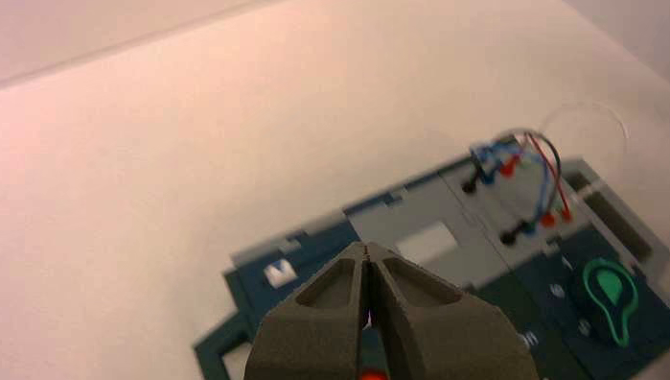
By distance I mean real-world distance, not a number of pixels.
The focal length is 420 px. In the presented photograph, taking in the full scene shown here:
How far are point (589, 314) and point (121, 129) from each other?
50.0cm

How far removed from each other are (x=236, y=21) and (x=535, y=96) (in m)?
0.432

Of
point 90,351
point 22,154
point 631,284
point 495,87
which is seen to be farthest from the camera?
point 495,87

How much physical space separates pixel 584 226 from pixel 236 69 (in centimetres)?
43.6

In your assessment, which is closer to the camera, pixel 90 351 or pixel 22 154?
pixel 90 351

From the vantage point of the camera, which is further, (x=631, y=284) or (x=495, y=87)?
(x=495, y=87)

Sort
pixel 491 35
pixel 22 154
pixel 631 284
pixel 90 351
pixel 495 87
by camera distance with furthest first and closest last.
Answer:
pixel 491 35 > pixel 495 87 > pixel 22 154 > pixel 90 351 > pixel 631 284

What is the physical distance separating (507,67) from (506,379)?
0.601 m

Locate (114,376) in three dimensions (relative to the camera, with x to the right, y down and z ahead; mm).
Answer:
(-186, 157, 349)

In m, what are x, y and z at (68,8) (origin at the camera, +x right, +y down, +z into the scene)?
(-0.306, -0.209, 0.473)

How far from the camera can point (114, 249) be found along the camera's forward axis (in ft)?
1.331

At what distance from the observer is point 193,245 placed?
0.415 m

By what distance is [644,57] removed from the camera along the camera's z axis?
2.022 feet

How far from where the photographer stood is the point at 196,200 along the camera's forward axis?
1.445 feet

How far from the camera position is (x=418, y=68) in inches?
22.55

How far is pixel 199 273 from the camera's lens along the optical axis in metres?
0.401

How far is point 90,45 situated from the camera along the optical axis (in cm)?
52.2

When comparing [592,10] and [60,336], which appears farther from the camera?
[592,10]

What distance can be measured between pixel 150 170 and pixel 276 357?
431 millimetres

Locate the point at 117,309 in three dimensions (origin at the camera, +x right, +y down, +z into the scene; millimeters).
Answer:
(-198, 109, 378)

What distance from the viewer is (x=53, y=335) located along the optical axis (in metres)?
0.362

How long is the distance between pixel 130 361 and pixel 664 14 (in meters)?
0.780

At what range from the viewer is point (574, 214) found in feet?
1.219
